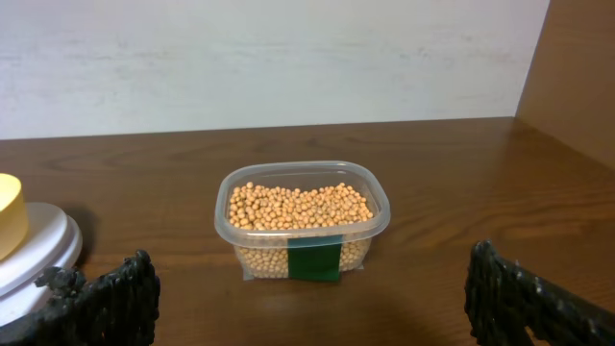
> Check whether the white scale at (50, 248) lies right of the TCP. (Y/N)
N
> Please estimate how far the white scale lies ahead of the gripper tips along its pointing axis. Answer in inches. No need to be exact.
approximately 6 inches
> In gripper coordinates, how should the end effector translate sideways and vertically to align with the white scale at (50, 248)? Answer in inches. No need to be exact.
left by 9 inches; down by 4 inches
